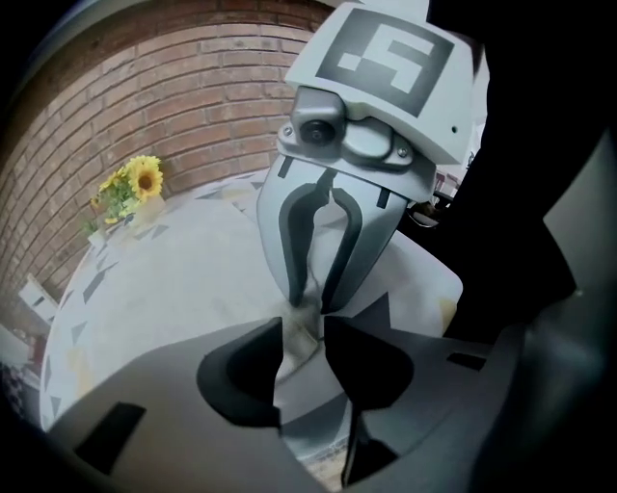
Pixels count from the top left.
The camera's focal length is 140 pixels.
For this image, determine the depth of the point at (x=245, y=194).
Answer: 13.0 in
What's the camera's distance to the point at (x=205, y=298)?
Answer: 5.2 in
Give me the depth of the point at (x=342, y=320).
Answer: 2.9 in
